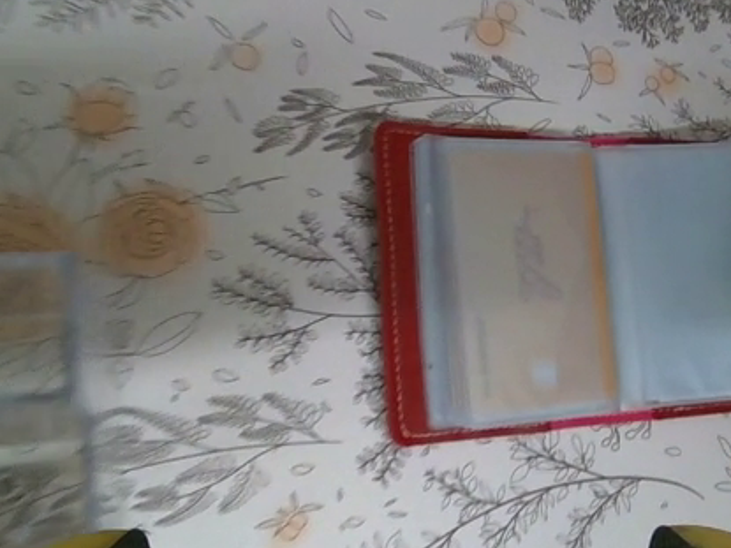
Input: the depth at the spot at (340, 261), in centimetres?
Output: 22.2 cm
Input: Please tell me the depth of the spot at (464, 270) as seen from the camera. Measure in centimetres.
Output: 22.3 cm
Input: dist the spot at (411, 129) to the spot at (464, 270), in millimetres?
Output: 50 mm
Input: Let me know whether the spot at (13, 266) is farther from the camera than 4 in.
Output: yes
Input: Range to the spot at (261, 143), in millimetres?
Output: 222 mm
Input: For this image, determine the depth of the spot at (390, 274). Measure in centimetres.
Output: 22.0 cm
